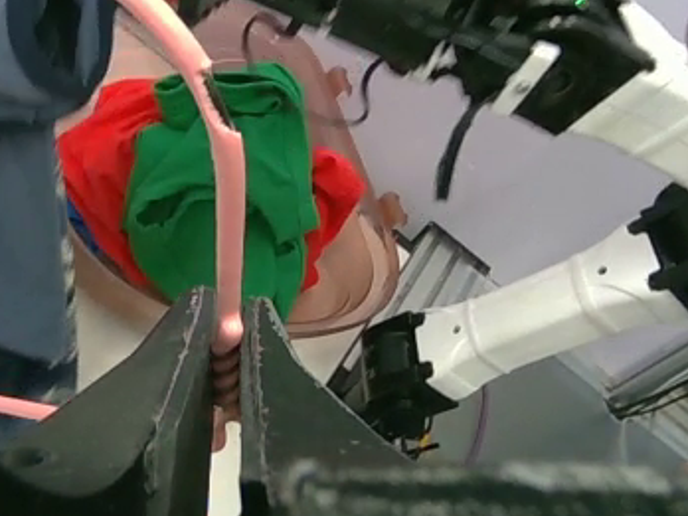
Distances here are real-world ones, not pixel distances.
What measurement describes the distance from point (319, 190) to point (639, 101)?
0.406m

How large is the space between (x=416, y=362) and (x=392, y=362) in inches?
0.85

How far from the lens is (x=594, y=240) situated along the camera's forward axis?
88.4 cm

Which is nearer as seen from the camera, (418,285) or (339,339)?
(339,339)

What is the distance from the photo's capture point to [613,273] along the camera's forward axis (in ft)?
1.822

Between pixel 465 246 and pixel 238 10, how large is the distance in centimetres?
39.1

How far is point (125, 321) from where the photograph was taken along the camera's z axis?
70.4cm

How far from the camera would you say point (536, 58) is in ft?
1.153

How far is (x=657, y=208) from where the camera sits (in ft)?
1.798

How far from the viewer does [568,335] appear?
1.917 ft

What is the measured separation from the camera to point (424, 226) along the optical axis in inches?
38.53

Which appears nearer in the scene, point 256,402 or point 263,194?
point 256,402

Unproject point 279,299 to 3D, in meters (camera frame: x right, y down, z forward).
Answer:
(-0.060, 0.037, 0.709)

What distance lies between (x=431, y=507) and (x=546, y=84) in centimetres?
35.9

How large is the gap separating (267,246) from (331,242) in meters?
0.104

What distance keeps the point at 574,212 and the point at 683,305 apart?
34.9cm

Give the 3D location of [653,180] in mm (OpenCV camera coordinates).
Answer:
(309, -79, 817)

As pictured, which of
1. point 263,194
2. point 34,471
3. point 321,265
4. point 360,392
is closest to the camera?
point 34,471

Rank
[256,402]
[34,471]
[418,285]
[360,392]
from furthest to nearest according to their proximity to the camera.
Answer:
[418,285], [360,392], [256,402], [34,471]

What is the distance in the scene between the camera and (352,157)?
0.870 m

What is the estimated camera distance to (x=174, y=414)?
87 millimetres

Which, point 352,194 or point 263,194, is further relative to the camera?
point 352,194

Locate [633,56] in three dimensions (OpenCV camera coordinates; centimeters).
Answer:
(13.1, -9.2, 36.5)
